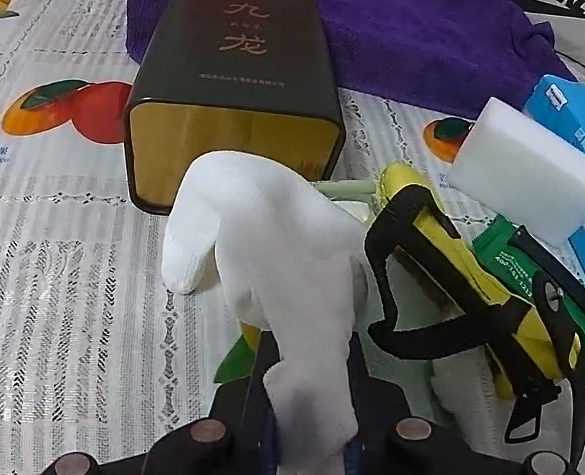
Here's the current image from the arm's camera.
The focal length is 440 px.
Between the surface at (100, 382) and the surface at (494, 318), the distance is 13.0 centimetres.
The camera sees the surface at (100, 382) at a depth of 13.8 centimetres.
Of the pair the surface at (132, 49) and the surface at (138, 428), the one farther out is the surface at (132, 49).
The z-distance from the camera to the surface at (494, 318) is 11.7 centimetres.
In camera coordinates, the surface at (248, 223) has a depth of 11.9 centimetres.
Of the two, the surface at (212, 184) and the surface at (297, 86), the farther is the surface at (297, 86).
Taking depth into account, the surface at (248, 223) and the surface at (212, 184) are 2.0 centimetres apart.
